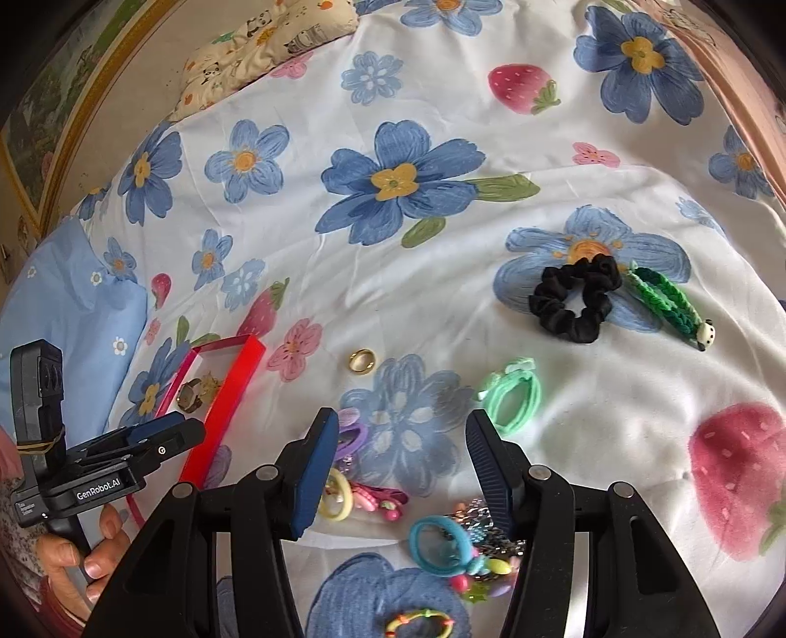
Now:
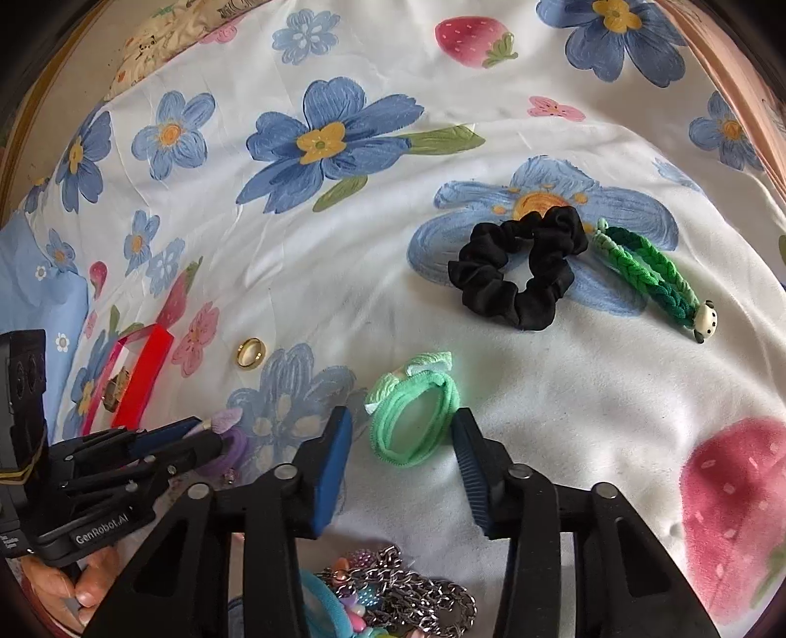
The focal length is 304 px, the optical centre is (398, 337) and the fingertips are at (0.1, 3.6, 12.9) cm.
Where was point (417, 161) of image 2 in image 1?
[487, 207]
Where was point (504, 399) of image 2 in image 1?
[569, 388]
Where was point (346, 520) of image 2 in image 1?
[460, 478]
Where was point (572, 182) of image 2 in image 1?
[611, 230]
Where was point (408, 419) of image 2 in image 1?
[507, 403]
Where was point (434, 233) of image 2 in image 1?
[511, 272]
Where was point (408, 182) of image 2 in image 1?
[483, 227]
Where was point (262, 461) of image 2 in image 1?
[380, 444]
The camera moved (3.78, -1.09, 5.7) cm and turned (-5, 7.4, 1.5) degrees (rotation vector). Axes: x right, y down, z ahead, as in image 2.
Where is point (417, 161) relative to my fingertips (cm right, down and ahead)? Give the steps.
Same point in image 1: (487, 207)
Lens distortion: too large to triangulate
Depth by eye ≈ 25.1 cm
Right of the camera ≈ 1.8 cm
Down from the camera ≈ -16.5 cm
Offset = (right, down, depth) − fingertips = (1.8, -16.5, 25.1) − (0.1, 3.6, 12.9) = (1.7, -20.1, 12.2) cm
Is that point where the fingertips would close? no
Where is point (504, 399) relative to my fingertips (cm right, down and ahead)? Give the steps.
Same point in image 1: (569, 388)
Lens distortion: too large to triangulate
Depth by eye ≈ 11.5 cm
Right of the camera ≈ 4.3 cm
Down from the camera ≈ 2.5 cm
Offset = (right, down, depth) − fingertips = (4.3, 2.5, 11.5) − (0.1, 3.6, 12.9) = (4.2, -1.1, -1.4) cm
Is that point where the fingertips would close? maybe
